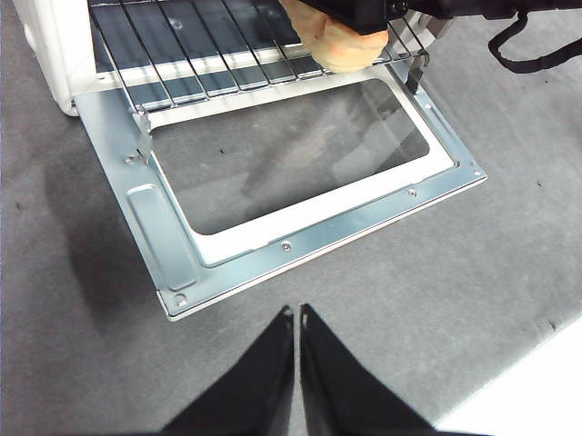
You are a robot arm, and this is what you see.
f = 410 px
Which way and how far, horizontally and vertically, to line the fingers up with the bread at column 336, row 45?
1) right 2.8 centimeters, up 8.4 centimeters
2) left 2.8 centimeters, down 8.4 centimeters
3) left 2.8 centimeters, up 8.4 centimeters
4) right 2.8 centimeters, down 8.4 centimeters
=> 1)
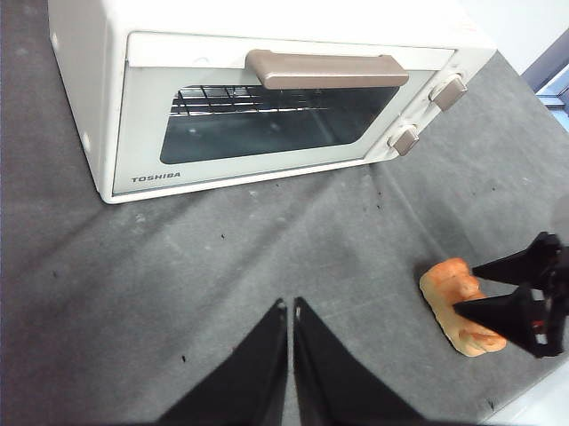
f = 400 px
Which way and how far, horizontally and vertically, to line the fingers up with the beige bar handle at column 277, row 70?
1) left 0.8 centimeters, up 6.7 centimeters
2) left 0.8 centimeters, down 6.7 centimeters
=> 1)
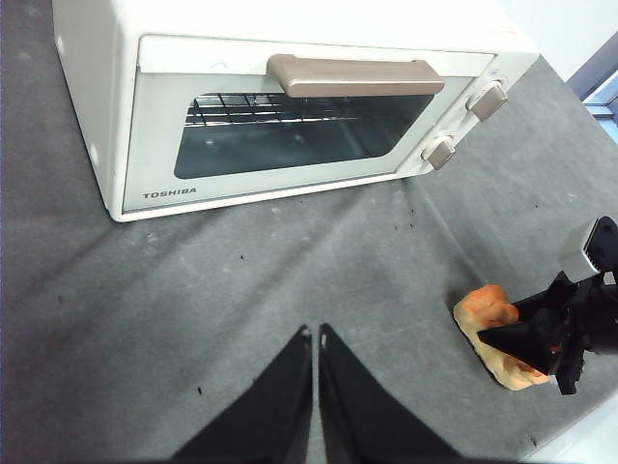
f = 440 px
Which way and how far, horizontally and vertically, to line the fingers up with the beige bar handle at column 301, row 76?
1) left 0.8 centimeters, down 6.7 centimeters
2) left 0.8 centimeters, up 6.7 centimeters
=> 2)
